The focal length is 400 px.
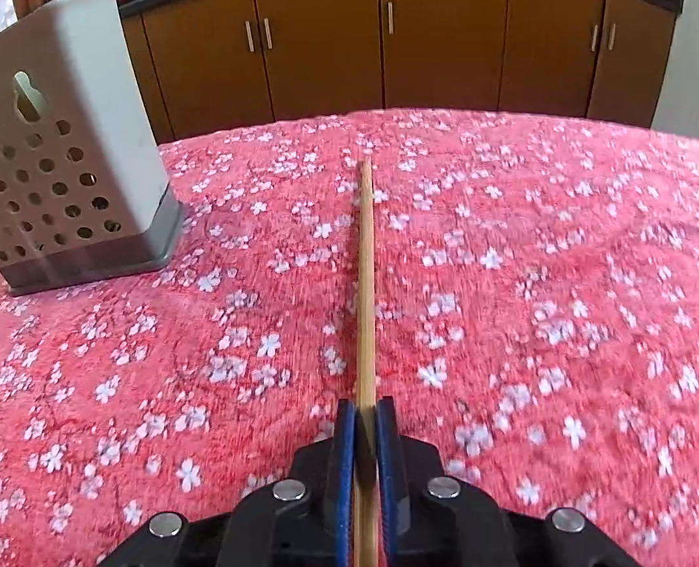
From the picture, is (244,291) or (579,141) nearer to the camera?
(244,291)

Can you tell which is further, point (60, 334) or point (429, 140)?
point (429, 140)

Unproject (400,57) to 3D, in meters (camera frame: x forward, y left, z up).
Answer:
(1.174, -0.161, 0.753)

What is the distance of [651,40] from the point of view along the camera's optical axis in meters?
1.003

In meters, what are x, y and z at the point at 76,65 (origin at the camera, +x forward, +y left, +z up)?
(0.112, 0.107, 0.087)

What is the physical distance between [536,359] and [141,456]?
0.498ft

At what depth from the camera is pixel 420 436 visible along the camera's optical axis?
0.403ft

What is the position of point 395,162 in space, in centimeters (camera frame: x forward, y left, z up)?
(24.5, -2.8, 7.7)

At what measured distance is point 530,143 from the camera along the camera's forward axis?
0.261 meters

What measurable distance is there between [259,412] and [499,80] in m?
1.448

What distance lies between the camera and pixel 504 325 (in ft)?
0.497

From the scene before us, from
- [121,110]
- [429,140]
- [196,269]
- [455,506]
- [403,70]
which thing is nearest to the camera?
[455,506]

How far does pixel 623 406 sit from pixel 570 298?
5.6cm

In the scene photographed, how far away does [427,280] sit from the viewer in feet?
0.563

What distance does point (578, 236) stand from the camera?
188 millimetres

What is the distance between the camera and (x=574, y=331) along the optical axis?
14.5 cm

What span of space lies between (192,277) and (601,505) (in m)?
0.195

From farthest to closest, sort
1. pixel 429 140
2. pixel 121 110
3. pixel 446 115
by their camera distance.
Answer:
pixel 446 115
pixel 429 140
pixel 121 110

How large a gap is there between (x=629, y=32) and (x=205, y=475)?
1734 mm

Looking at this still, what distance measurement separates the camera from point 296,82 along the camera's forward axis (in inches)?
48.31

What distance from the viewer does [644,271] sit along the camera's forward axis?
0.549 feet

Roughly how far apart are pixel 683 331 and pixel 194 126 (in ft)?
4.909

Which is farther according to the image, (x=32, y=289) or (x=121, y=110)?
(x=32, y=289)
